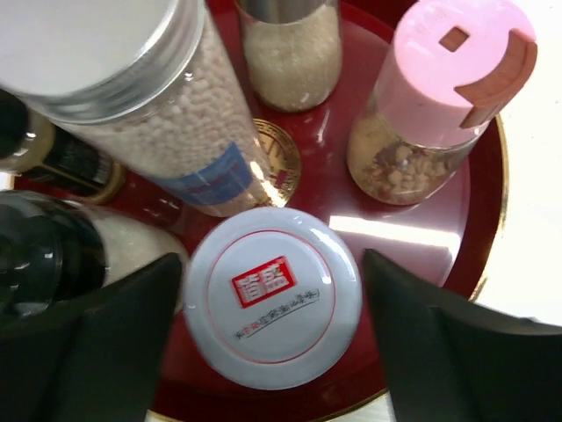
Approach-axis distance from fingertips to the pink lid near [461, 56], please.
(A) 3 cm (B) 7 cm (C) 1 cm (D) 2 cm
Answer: (A)
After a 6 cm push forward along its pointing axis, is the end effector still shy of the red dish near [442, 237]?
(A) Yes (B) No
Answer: (B)
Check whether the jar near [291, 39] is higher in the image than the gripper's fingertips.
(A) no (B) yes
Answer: (B)
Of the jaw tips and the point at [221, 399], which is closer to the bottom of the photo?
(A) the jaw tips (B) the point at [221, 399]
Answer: (B)
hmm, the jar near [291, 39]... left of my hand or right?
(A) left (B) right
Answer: (B)
